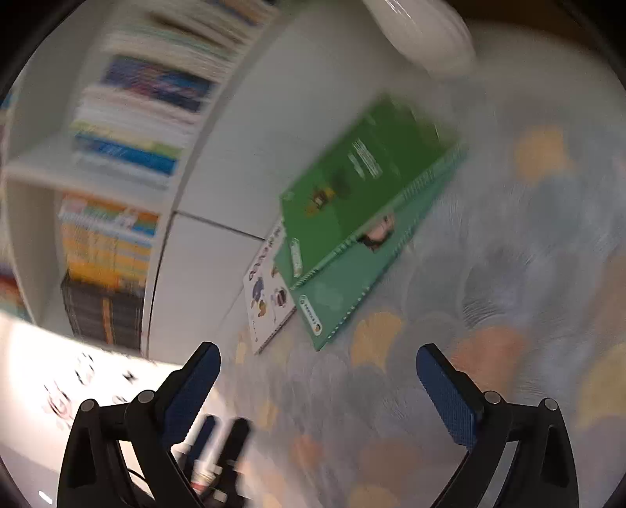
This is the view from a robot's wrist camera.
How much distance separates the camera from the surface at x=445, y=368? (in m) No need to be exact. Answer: Approximately 0.08 metres.
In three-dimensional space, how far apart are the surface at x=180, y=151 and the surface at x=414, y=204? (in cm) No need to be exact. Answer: I'd say 32 centimetres.
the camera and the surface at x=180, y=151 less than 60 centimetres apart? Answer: yes
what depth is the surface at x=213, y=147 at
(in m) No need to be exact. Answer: Roughly 0.26 metres.
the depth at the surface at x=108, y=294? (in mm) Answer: The camera is 376 millimetres from the surface at x=108, y=294.
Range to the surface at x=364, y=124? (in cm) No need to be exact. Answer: The surface at x=364, y=124 sits about 25 centimetres away.
